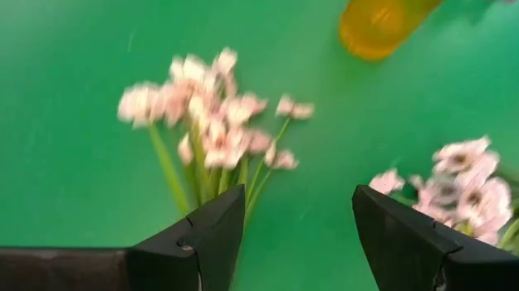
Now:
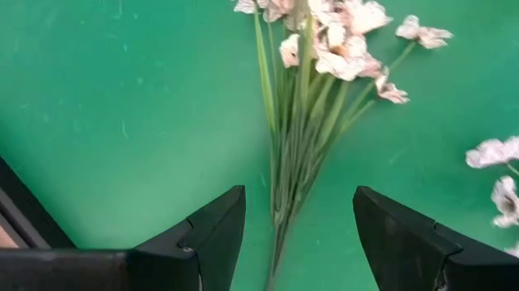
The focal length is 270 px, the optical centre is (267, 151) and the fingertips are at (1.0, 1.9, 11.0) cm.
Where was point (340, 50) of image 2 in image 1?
[223, 144]
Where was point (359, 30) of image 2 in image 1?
[235, 122]
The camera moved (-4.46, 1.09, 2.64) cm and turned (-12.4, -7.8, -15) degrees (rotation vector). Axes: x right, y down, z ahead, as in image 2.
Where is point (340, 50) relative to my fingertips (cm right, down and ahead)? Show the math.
In image 1: (223, 144)
Lens distortion: small
With the camera's turn undone = (223, 144) rotated by (12.4, 7.8, 15) degrees = (270, 79)
Shift in x = 270 - 340 = -70 px
Pixels from centre = 270 - 267 = 3 px
Depth = (focal length * move right - pixels from centre * move ahead) / shift = (270 * (-4.46) - 3 * 2.64) / (-70) = (-1204.2 - 7.92) / (-70) = -1212.12 / (-70) = 17.3 cm
Right of the camera = (x - centre x) * depth / focal length = (340 - 267) * 17.3 / 270 = 4.7 cm
Down from the camera = (y - centre y) * depth / focal length = (50 - 151) * 17.3 / 270 = -6.5 cm
Offset = (right, down, depth) - fingertips = (4.7, -6.5, 17.3) - (1.0, 1.9, 11.0) = (3.7, -8.4, 6.3) cm
Between the fingers? no
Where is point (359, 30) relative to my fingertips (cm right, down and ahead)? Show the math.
In image 1: (235, 122)
Lens distortion: small
With the camera's turn undone = (235, 122) rotated by (12.4, 7.8, 15) degrees = (288, 59)
Shift in x = 288 - 359 = -71 px
Pixels from centre = 288 - 267 = 21 px
Depth = (focal length * move right - pixels from centre * move ahead) / shift = (270 * (-4.46) - 21 * 2.64) / (-71) = (-1204.2 - 55.44) / (-71) = -1259.64 / (-71) = 17.7 cm
Right of the camera = (x - centre x) * depth / focal length = (359 - 267) * 17.7 / 270 = 6.0 cm
Down from the camera = (y - centre y) * depth / focal length = (30 - 151) * 17.7 / 270 = -7.9 cm
Offset = (right, down, depth) - fingertips = (6.0, -7.9, 17.7) - (1.0, 1.9, 11.0) = (5.0, -9.8, 6.7) cm
Between the fingers? no
